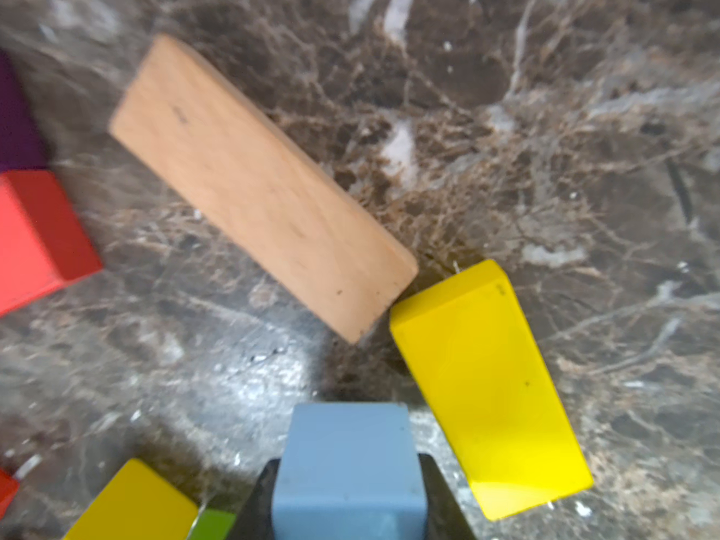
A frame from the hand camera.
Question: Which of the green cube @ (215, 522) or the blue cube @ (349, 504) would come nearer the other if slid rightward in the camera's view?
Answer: the green cube

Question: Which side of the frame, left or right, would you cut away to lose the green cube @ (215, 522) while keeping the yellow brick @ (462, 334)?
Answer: left

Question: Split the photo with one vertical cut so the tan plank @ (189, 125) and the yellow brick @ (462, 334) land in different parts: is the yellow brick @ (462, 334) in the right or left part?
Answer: right

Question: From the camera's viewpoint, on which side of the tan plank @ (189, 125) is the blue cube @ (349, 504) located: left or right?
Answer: right

